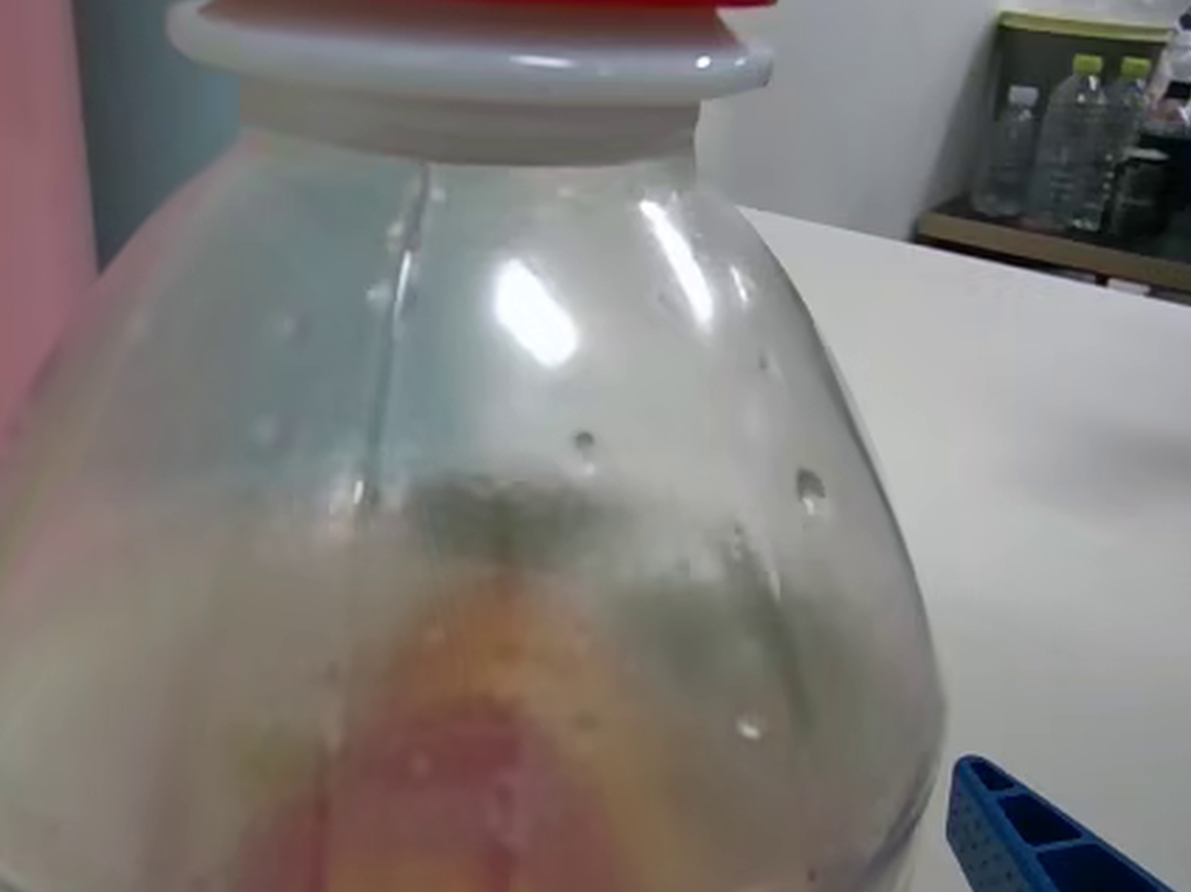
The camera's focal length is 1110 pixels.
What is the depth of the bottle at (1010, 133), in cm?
133.4
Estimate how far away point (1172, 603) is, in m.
0.366
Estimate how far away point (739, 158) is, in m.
0.955
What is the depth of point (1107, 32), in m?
1.294
